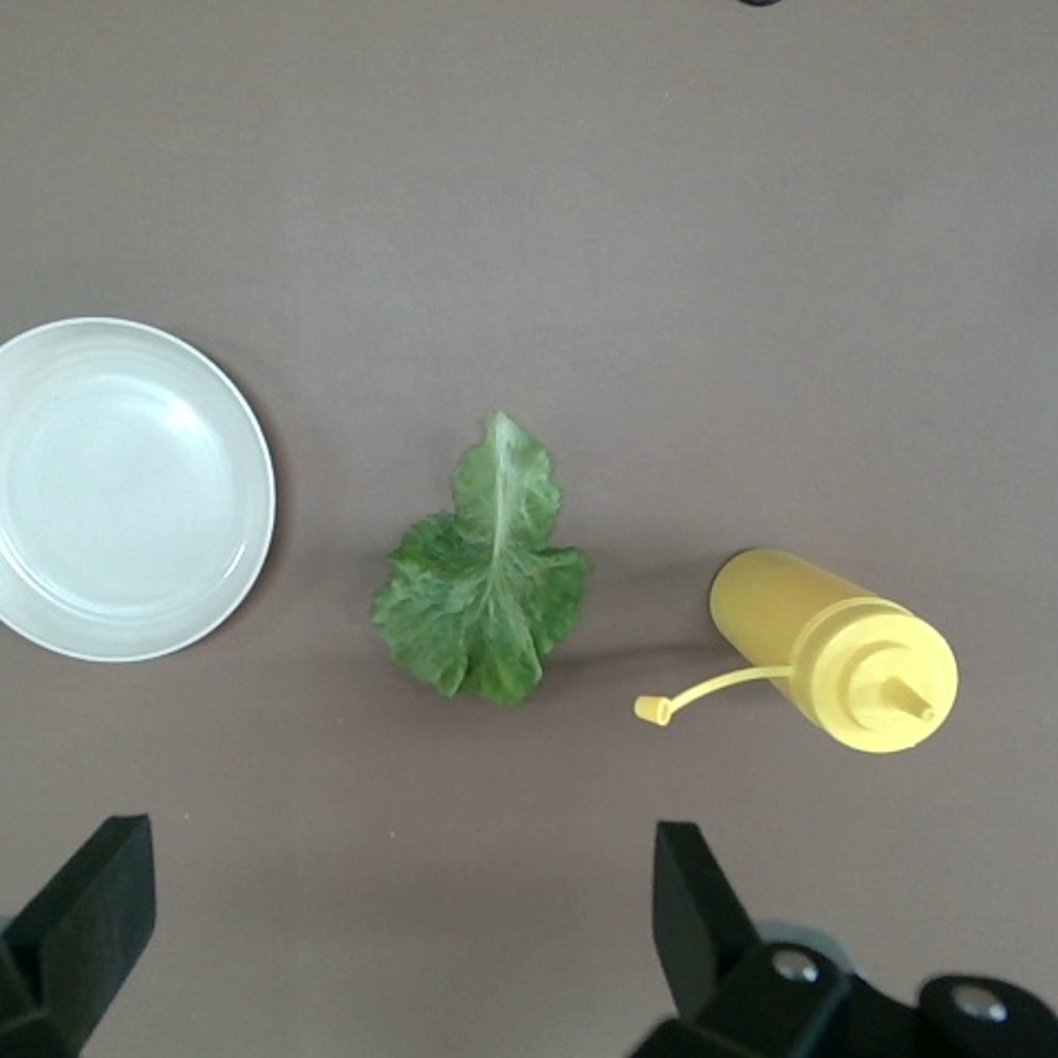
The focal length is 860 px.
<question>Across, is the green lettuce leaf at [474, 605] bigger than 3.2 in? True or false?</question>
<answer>true</answer>
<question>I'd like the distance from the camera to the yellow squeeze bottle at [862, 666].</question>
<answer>34.4 cm</answer>
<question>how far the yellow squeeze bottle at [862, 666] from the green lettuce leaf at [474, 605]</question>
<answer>22.1 cm</answer>
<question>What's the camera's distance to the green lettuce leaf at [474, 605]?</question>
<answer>49.9 cm</answer>
